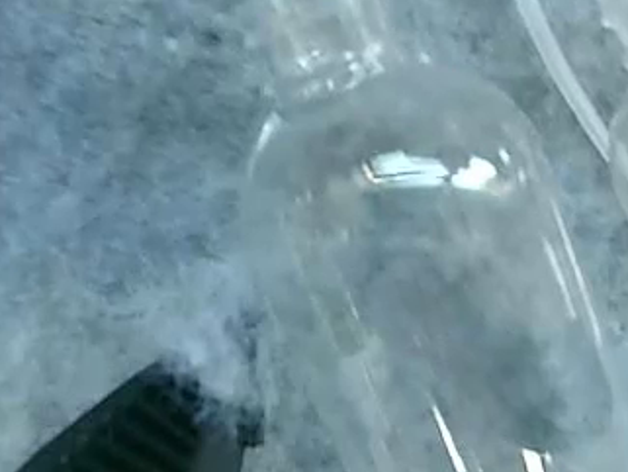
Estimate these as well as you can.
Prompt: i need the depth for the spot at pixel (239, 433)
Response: about 118 mm

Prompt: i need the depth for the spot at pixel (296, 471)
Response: about 145 mm

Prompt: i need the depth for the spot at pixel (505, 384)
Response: about 144 mm

